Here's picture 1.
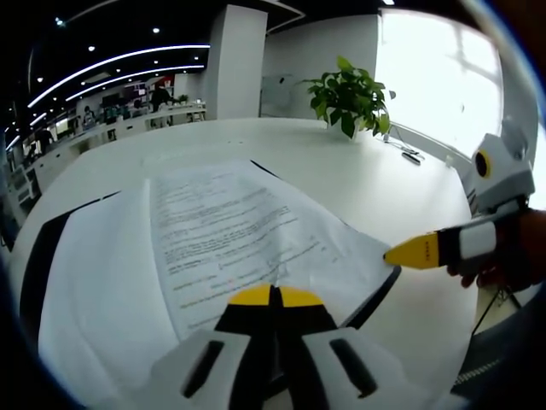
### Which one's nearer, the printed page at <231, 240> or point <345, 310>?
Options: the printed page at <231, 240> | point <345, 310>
point <345, 310>

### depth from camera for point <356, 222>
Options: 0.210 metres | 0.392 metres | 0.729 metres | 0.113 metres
0.210 metres

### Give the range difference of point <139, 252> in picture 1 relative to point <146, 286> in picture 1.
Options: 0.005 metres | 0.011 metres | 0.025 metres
0.025 metres

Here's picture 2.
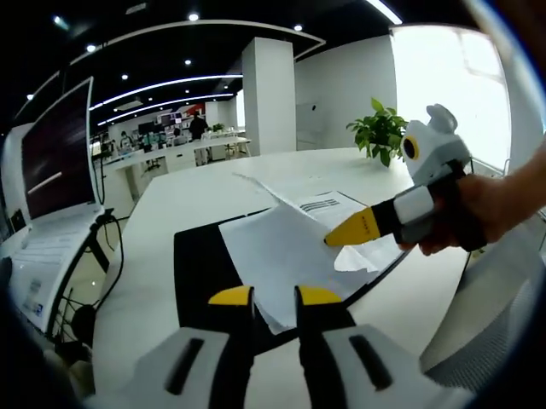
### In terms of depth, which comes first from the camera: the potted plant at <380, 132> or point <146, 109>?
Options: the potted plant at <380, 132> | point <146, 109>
the potted plant at <380, 132>

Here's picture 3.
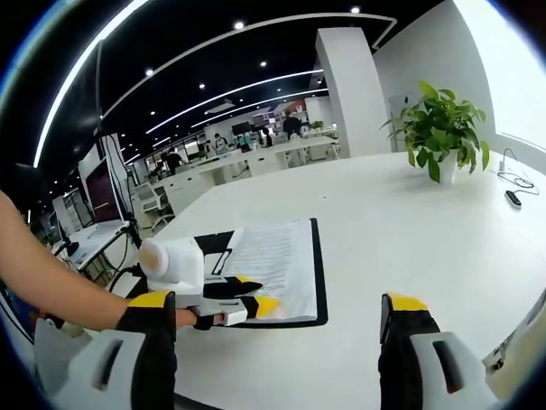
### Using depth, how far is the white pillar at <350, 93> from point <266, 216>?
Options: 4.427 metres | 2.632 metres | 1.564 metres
2.632 metres

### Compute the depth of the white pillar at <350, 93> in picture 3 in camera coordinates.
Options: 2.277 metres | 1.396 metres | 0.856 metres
2.277 metres

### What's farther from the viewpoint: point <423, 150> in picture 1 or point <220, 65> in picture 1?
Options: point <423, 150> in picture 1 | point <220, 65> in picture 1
point <220, 65> in picture 1

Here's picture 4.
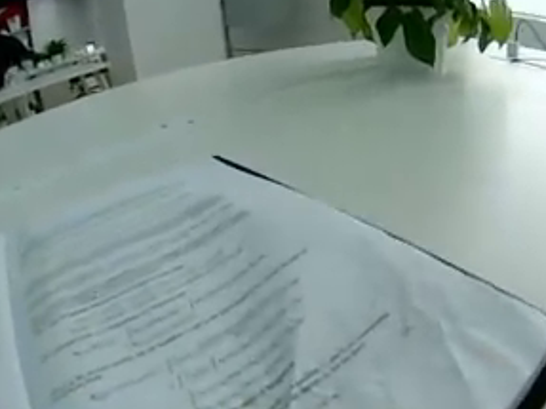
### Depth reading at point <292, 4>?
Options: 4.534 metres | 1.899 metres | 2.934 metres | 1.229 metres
2.934 metres

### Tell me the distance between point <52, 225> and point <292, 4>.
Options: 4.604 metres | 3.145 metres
3.145 metres

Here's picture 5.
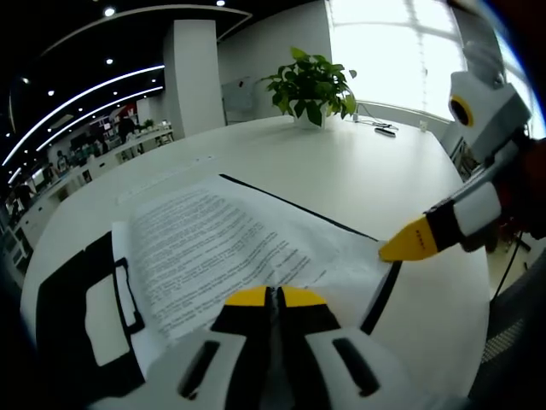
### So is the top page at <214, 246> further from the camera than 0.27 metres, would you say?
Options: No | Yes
No

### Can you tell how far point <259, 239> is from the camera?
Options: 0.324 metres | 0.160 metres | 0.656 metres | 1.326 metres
0.160 metres

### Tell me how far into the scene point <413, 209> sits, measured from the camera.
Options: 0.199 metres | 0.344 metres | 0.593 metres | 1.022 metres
0.199 metres

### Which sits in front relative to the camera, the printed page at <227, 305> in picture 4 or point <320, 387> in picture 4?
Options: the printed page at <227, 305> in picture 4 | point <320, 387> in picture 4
point <320, 387> in picture 4

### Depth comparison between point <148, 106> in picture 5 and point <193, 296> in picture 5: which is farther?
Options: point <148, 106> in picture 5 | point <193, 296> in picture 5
point <148, 106> in picture 5

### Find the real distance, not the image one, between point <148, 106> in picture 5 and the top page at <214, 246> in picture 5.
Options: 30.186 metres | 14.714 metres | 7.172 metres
7.172 metres

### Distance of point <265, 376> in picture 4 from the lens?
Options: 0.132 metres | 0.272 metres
0.132 metres

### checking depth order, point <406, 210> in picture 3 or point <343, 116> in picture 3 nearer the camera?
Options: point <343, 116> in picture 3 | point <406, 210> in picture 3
point <406, 210> in picture 3

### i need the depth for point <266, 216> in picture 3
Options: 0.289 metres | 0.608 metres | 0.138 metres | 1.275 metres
0.608 metres

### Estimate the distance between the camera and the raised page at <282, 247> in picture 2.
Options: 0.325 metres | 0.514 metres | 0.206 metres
0.325 metres

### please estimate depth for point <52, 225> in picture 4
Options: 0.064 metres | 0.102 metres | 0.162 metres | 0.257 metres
0.257 metres

